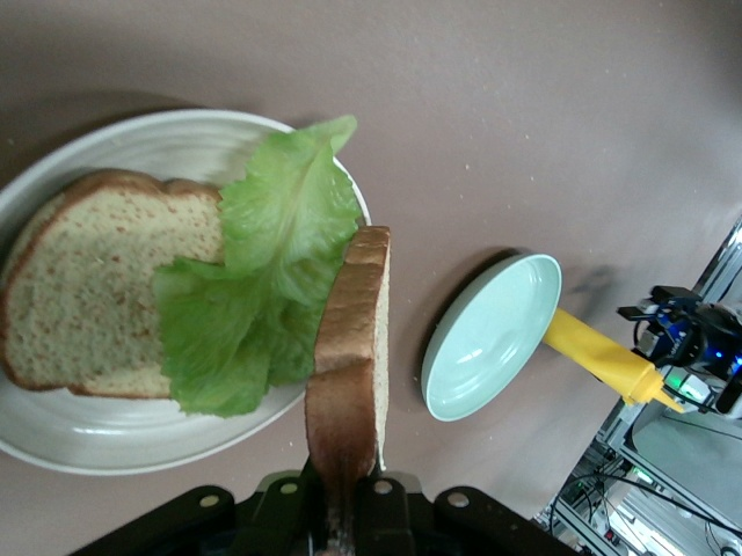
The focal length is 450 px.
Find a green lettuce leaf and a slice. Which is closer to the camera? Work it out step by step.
Green lettuce leaf: pixel (240, 317), depth ≈ 22.6 cm
Slice: pixel (78, 315), depth ≈ 19.0 cm
Depths: 19.0 < 22.6
Answer: slice
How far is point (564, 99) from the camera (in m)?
0.380
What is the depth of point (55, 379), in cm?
19.7
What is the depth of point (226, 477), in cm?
34.0
